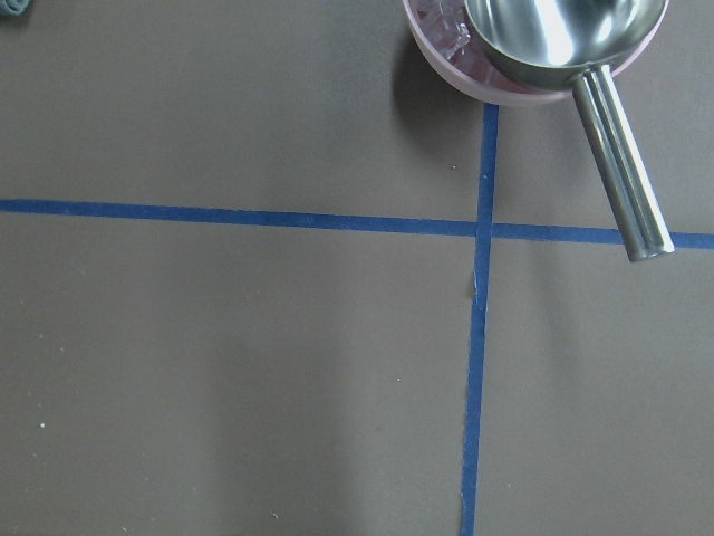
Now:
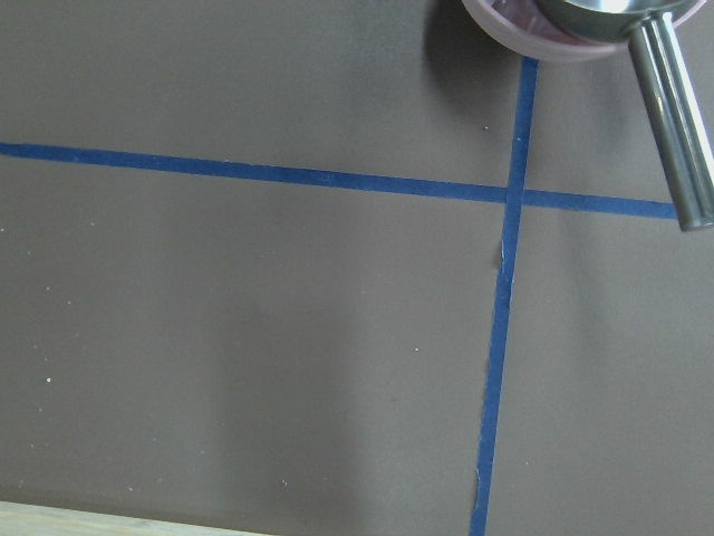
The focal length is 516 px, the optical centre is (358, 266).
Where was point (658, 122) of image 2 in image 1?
[603, 163]
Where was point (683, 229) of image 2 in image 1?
[631, 260]
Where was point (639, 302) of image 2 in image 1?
[606, 324]
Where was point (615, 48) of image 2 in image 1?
[563, 95]
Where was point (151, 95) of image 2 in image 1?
[137, 148]
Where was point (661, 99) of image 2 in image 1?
[603, 143]
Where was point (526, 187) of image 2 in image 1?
[494, 220]
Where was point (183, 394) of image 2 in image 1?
[174, 433]
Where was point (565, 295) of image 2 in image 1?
[536, 321]
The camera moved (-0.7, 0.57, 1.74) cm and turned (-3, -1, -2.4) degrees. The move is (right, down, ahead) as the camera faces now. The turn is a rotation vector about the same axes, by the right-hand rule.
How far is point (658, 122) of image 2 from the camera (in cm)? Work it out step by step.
In image 1: (603, 163)
Lens distortion: small
Corrected for the turn = (603, 163) rotated by (3, 1, 2.4) degrees = (622, 144)
Shift in x = 622 - 658 = -36 px
Pixels from centre = 622 - 358 = 264 px
Depth = (focal length * move right - pixels from centre * move ahead) / shift = (516 * (-0.7) - 264 * 1.74) / (-36) = (-361.2 - 459.36) / (-36) = -820.56 / (-36) = 22.8 cm
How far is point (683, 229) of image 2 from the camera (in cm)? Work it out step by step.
In image 1: (631, 260)
Lens distortion: small
Corrected for the turn = (631, 260) rotated by (3, 1, 2.4) degrees = (644, 245)
Shift in x = 644 - 683 = -39 px
Pixels from centre = 644 - 358 = 286 px
Depth = (focal length * move right - pixels from centre * move ahead) / shift = (516 * (-0.7) - 286 * 1.74) / (-39) = (-361.2 - 497.64) / (-39) = -858.84 / (-39) = 22.0 cm
